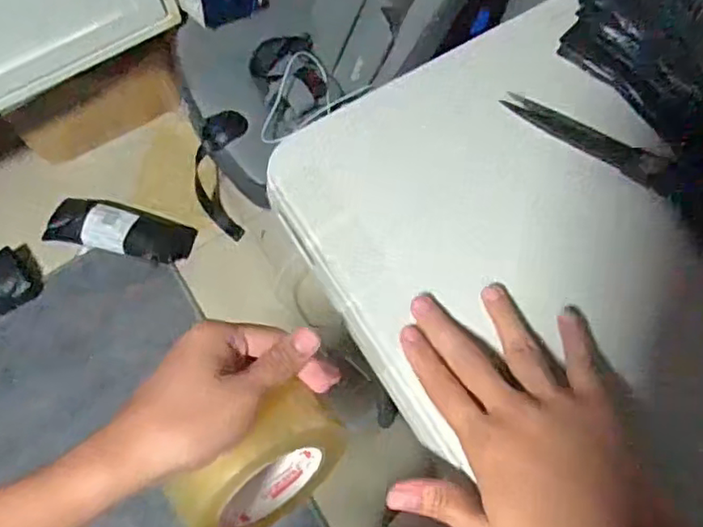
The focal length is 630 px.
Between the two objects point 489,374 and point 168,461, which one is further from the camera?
point 489,374

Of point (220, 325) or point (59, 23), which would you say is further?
point (59, 23)

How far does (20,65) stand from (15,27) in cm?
7.1

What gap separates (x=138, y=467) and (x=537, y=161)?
1.080 ft

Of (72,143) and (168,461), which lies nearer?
(168,461)

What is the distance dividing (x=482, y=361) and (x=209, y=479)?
6.88 inches

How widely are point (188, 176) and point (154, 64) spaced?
11.55 inches

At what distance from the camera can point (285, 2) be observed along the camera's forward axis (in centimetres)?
120.3

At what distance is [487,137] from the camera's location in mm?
462

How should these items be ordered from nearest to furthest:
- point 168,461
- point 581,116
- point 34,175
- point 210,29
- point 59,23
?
point 168,461 < point 581,116 < point 59,23 < point 210,29 < point 34,175

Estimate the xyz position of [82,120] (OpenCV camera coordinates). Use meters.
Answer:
(-0.588, -0.312, 1.382)

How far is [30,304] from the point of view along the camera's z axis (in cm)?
124.7

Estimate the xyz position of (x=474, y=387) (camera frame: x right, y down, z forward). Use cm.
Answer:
(7.1, 7.1, 36.3)

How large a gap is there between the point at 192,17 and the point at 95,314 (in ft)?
1.936

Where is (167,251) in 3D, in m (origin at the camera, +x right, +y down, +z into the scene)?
(-0.364, -0.023, 1.257)

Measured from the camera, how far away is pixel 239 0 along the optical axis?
1168 millimetres

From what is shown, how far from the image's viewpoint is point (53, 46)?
1.094 metres

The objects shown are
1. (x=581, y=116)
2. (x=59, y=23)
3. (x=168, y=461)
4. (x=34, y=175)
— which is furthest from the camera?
(x=34, y=175)

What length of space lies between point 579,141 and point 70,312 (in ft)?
3.532

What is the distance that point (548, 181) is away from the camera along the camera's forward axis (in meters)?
0.453

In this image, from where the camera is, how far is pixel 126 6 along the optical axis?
1.090 meters

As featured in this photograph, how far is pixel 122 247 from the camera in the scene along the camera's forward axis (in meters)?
1.273

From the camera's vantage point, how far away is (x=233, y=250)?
50.01 inches
